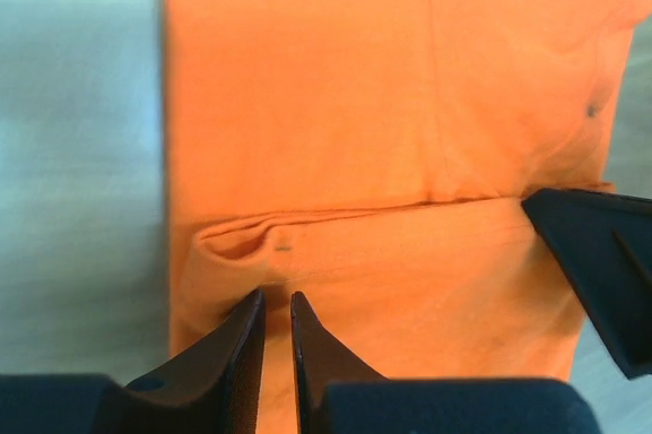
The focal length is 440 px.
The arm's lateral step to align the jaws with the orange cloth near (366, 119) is 0.032 meters right.
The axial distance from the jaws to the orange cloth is 0.054 meters.
